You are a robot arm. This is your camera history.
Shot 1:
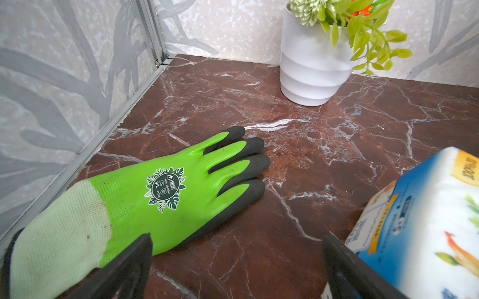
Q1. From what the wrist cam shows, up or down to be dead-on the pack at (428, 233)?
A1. Up, as the camera sees it.

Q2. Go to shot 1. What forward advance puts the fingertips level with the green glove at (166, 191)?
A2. 0.070 meters or so.

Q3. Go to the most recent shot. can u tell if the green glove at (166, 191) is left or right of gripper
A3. Left, judging by the image.

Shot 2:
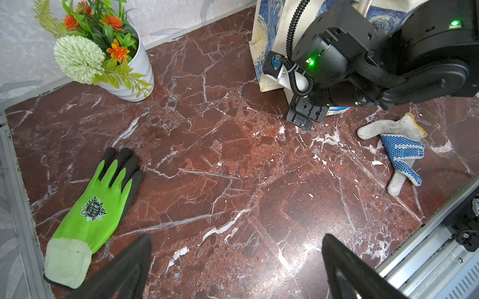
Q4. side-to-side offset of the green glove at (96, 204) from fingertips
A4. Estimate: 0.279 meters left.

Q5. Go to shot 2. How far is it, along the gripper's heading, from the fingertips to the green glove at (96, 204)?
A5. 0.185 meters or so.

